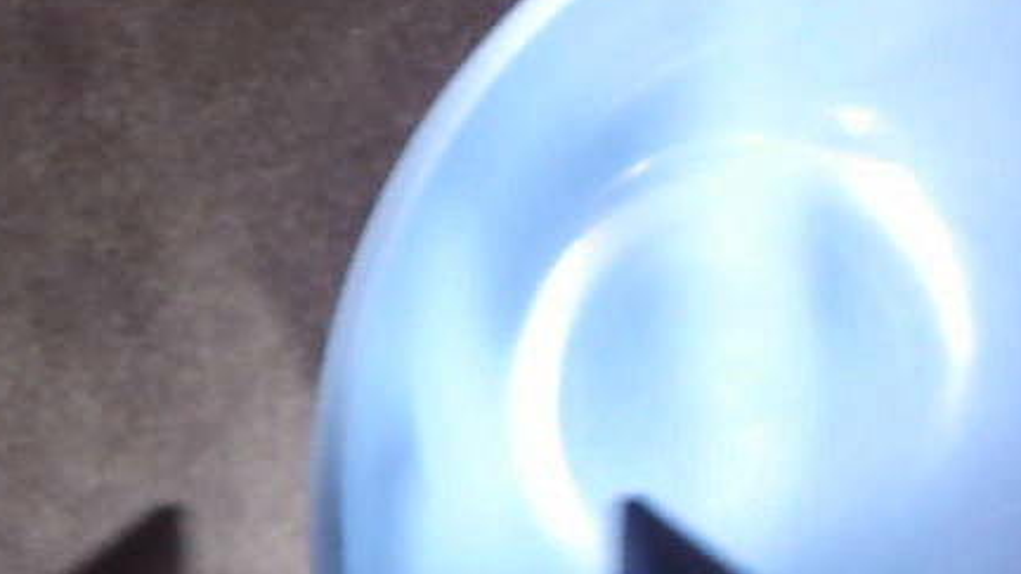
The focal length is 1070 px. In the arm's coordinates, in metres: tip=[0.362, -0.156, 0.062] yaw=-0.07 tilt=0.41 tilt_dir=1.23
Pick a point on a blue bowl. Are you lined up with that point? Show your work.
Blue bowl: at (755, 242)
Spot straight below the gripper: (411, 530)
Error right in the image ≈ 0.054 m
Error up in the image ≈ 0.035 m
Image right, in the arm's axes = (cos(yaw), sin(yaw)) = (cos(-0.07), sin(-0.07)) = (0.998, -0.070)
Image up, in the arm's axes = (-sin(yaw), cos(yaw)) = (0.070, 0.998)
Move = error right × image right + error up × image up = 0.054 × (0.998, -0.070) + 0.035 × (0.070, 0.998) = (0.056, 0.031) m
Target = tip + move = (0.362, -0.156) + (0.056, 0.031) = (0.418, -0.125) m
Distance to move = √(0.056² + 0.031²) = 0.064 m
Lined up (within 0.02 m)? 0.064 ≥ 0.02, so no
